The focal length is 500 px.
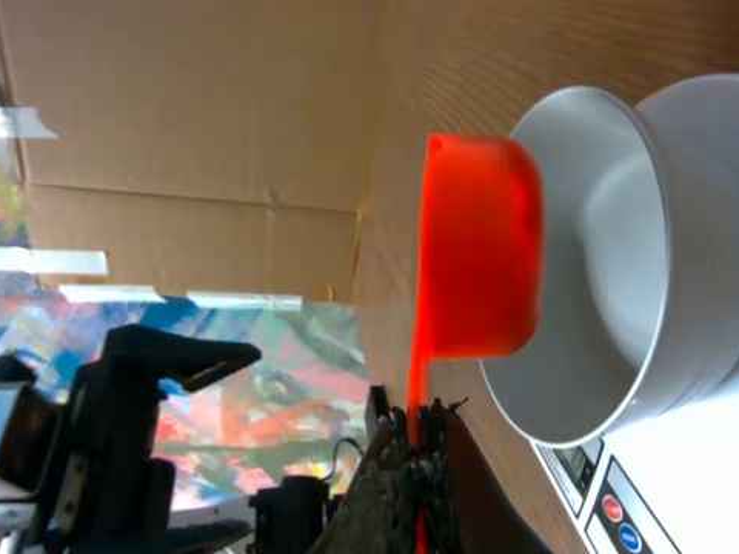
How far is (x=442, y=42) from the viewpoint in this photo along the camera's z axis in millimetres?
557

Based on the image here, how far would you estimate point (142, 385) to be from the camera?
314 millimetres

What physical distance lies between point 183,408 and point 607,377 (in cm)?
114.6

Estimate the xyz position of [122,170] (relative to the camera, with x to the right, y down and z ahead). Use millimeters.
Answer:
(-429, -187, 900)

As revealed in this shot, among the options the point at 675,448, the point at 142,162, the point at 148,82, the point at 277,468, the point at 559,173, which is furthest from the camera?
the point at 277,468

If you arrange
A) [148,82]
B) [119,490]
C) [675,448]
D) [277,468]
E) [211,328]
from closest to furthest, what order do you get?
[675,448], [119,490], [148,82], [211,328], [277,468]

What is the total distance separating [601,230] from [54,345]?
44.87 inches

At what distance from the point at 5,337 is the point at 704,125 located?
1227mm

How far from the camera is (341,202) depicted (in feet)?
3.191

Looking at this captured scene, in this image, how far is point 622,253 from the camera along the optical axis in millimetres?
189

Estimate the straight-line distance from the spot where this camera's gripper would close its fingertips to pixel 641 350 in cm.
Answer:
12.4

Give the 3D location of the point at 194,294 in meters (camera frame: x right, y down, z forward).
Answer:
(-0.349, 0.035, 1.033)

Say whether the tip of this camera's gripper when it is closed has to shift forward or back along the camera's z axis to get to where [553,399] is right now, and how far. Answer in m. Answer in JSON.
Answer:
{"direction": "forward", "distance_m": 0.092}

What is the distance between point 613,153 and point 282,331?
0.979 meters

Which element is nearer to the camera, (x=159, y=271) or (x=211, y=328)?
(x=159, y=271)

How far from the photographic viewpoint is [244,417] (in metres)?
1.211

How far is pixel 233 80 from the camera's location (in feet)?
2.775

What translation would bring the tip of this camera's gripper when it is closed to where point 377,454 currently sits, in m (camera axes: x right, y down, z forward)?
(-0.005, -0.005, -0.013)

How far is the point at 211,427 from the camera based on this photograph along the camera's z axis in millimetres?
1211

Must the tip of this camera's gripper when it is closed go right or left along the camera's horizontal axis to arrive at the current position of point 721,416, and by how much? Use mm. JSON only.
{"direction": "right", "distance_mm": 101}

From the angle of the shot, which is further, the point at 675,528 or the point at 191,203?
the point at 191,203

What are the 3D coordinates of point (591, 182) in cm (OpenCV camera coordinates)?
(9.2, -3.9, 20.0)

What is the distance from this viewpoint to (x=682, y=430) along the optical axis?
6.30 inches

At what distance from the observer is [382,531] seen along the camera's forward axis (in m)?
0.061

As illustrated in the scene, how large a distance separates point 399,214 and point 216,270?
1.531ft

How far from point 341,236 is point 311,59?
33.1cm
